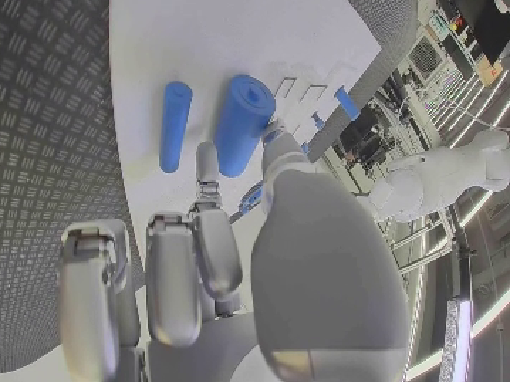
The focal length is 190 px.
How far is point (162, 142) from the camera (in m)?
0.104
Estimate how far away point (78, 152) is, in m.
0.080
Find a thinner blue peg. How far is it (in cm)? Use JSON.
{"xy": [176, 122], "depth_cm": 9.4}
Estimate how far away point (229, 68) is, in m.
0.109
